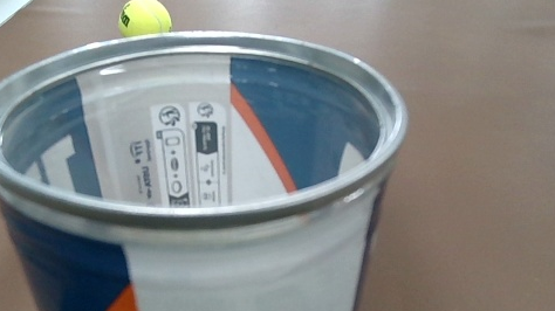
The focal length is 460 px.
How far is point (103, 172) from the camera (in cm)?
14.0
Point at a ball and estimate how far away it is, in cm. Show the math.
Pixel: (143, 15)
Edges: (120, 16), (170, 16)
Size in the image = 170 - 120 = 50 px
True size ~ 6.0 cm
Depth = focal length * true size / size in the image = 460 * 6.0 / 50 = 55.2 cm
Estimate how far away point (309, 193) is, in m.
0.08
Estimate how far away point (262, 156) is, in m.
0.15
